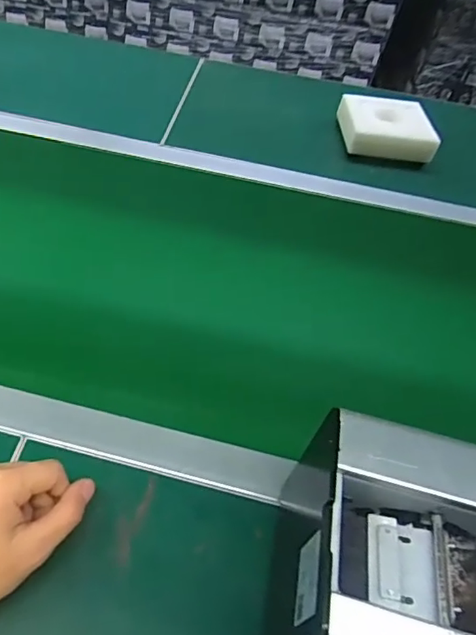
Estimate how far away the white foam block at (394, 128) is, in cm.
85.1
